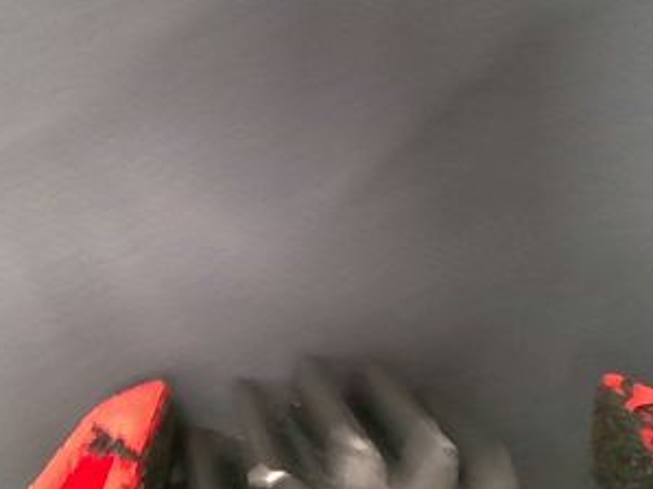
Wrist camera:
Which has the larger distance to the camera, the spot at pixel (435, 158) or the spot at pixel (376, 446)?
The spot at pixel (435, 158)
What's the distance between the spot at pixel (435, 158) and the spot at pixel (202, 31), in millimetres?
34 millimetres
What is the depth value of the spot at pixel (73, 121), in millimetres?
98 millimetres
